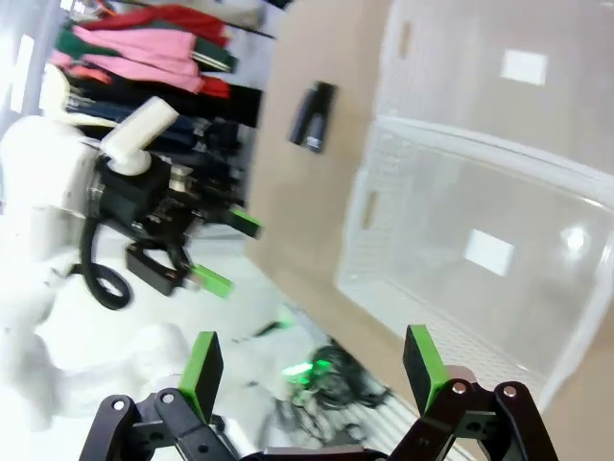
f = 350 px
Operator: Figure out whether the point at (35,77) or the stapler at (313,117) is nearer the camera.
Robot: The closer one is the stapler at (313,117).
